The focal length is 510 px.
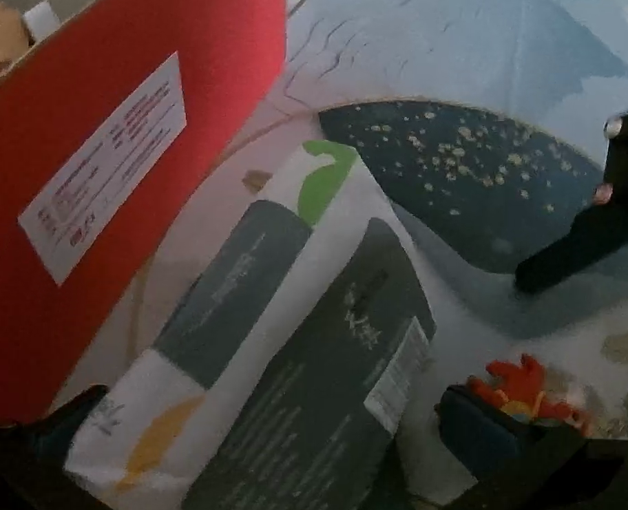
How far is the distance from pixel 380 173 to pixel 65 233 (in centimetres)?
13.9

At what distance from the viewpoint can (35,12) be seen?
0.633 ft

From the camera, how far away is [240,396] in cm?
10.4

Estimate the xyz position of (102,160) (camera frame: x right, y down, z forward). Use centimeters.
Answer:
(-6.3, -2.9, 14.4)

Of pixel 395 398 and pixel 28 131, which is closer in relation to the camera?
pixel 28 131

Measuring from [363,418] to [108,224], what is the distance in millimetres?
101

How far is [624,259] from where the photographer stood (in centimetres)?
20.4

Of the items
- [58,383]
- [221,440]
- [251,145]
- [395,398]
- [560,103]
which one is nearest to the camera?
[221,440]

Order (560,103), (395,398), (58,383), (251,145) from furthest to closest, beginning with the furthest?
1. (560,103)
2. (251,145)
3. (58,383)
4. (395,398)

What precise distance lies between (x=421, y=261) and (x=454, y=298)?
0.066 ft

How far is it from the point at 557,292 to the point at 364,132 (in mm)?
116

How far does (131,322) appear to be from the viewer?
0.183 meters

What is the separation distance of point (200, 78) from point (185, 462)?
141 millimetres

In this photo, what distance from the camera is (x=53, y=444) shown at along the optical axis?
0.094 meters

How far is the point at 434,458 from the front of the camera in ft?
0.515

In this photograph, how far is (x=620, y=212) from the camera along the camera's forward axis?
0.156 m

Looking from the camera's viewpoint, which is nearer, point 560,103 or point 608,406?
point 608,406

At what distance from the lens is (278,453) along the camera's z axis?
114 mm

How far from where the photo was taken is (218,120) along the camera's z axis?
0.213 m

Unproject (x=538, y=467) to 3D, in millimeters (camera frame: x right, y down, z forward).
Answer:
(40, 37, 79)

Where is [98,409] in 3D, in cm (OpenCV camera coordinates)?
(-4.1, 3.0, 9.0)

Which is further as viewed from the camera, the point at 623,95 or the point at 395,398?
the point at 623,95

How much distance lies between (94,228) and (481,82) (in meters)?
0.222
